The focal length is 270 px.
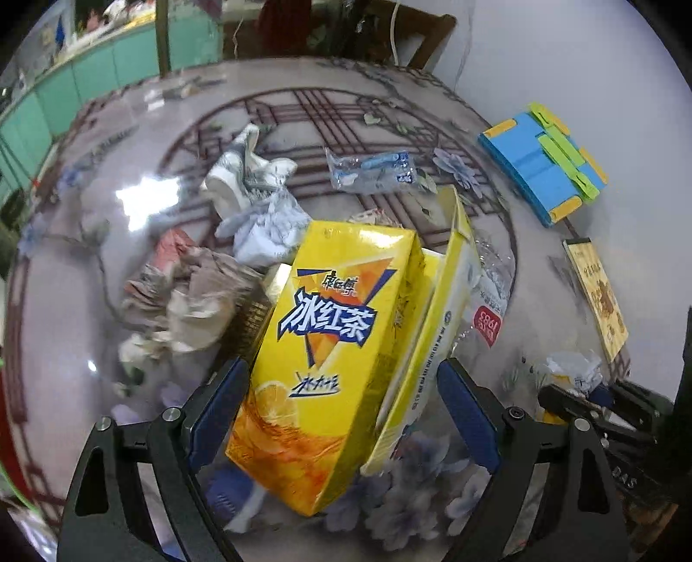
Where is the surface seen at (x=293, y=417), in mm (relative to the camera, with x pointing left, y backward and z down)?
(19, -97, 54)

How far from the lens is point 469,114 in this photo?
46.2 centimetres

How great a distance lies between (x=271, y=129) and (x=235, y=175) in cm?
14.5

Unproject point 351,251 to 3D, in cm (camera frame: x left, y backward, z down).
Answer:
(-0.5, -11.2, -1.4)

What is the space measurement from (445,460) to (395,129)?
15.57 inches

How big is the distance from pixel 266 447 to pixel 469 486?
173 mm

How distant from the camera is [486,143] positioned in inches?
14.49

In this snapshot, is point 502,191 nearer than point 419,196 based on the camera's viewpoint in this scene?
No

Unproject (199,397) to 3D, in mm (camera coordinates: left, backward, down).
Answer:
(49, -77, 39)

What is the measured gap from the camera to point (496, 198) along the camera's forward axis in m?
0.316

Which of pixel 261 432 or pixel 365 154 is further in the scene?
pixel 365 154

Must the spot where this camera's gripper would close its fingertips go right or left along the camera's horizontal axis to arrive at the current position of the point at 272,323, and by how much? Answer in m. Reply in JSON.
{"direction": "left", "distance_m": 0.031}

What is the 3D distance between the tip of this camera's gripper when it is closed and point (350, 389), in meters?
0.038

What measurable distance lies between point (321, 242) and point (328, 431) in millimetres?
81

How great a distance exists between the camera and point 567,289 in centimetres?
28.0

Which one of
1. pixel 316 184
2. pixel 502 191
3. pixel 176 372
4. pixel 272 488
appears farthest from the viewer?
pixel 502 191

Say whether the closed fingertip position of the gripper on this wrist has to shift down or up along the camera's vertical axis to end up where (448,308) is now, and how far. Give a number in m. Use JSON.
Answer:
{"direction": "up", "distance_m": 0.024}

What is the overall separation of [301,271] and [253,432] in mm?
78

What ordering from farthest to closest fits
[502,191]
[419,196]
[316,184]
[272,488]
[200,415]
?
[502,191], [419,196], [316,184], [272,488], [200,415]

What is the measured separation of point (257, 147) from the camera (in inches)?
9.95

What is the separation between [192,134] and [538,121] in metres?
0.572

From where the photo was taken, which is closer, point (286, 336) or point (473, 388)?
point (473, 388)

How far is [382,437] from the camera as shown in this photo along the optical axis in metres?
0.094

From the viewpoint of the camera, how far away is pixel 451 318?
11.3cm

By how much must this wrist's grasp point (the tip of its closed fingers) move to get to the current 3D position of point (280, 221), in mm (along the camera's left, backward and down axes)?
(36, -21, -72)

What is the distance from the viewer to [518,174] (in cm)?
33.3

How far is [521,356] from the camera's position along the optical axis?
21.2 cm
